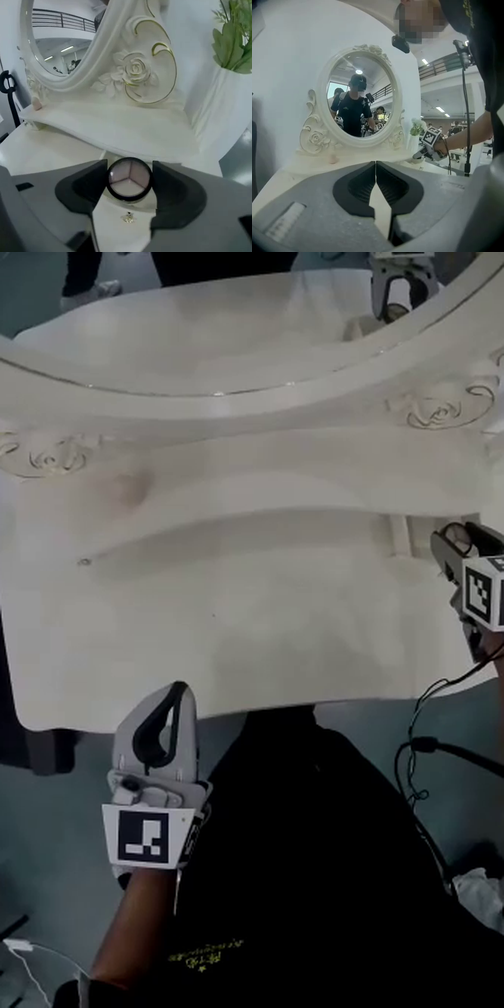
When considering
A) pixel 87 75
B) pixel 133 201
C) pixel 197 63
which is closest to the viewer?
pixel 133 201

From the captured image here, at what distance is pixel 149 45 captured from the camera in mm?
128

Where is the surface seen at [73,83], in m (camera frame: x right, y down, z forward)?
(-0.153, -0.120, 0.226)

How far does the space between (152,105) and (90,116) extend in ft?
0.517

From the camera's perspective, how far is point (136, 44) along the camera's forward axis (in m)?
0.133

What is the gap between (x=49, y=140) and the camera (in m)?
0.269

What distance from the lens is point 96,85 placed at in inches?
8.82

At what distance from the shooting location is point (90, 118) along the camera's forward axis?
0.219 m

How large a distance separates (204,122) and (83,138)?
0.869 feet

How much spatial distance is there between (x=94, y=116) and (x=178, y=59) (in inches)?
8.87

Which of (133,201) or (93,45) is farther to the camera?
(93,45)

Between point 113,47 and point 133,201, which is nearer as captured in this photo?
point 133,201

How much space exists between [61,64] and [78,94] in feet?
0.491

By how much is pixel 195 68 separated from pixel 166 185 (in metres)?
0.205

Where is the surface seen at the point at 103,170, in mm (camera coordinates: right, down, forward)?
(-22, 43, 84)

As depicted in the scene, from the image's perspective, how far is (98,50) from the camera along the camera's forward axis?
151 millimetres

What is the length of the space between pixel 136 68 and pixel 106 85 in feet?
0.289

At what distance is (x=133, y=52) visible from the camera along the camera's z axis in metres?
0.145

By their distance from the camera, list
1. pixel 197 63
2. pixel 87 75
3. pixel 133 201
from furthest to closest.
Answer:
pixel 87 75, pixel 197 63, pixel 133 201

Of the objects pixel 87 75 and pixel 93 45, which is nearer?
pixel 93 45

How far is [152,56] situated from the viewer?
0.140 m

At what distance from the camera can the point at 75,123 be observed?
0.209 meters

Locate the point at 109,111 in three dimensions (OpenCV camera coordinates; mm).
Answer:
(-42, -38, 230)
